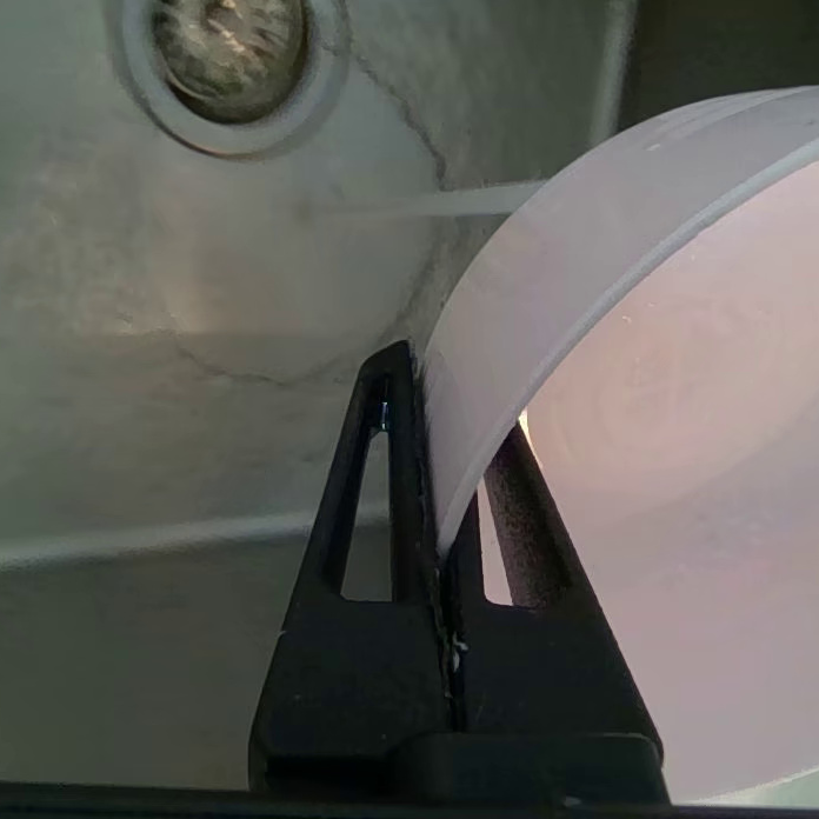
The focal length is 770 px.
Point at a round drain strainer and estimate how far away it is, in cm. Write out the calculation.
Position in the image: (232, 34)
Edges: (122, 63), (344, 63)
Apparent span = 344 - 122 = 222 px
Actual span ≈ 11.6 cm
Depth = focal length × actual span / apparent span = 770 × 11.6 / 222 = 40.2 cm
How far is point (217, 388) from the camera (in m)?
0.43
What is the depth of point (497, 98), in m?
0.46
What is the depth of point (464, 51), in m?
0.44
